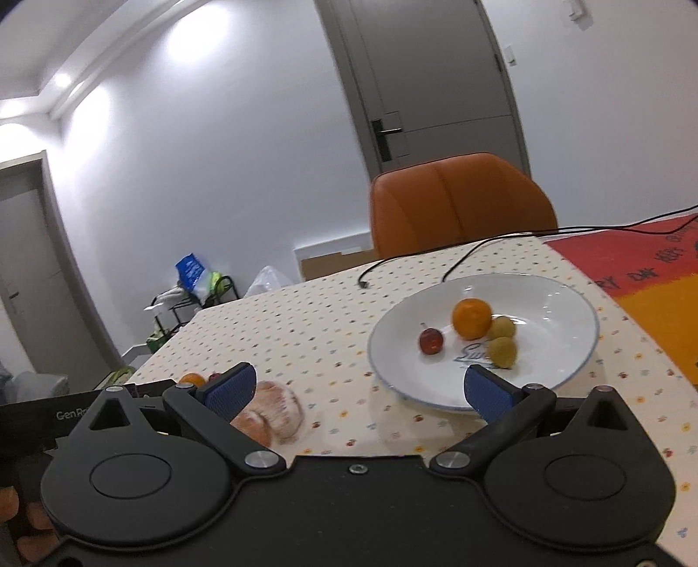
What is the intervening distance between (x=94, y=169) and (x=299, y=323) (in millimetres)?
2567

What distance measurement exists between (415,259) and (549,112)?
1163 millimetres

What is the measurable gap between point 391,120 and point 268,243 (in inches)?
39.04

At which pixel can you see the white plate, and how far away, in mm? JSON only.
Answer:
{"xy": [563, 301], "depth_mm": 271}

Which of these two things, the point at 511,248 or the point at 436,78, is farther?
the point at 436,78

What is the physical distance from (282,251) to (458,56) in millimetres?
1516

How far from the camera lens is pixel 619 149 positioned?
72.4 cm

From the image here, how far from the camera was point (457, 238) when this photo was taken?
28.99 inches

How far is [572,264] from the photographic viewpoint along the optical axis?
0.378 meters

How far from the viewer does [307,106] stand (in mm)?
1553

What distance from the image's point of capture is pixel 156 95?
154.9 cm

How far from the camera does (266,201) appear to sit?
5.844 ft

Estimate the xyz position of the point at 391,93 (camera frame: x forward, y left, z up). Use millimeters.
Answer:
(1485, -169, 1022)

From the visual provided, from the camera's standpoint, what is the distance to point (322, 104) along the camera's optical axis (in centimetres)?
154.2

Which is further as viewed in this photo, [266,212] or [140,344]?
[140,344]

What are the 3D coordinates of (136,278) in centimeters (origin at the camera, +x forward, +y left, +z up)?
(208.7, 171.7, 8.4)

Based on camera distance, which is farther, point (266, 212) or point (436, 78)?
point (266, 212)

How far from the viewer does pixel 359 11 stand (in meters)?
1.299
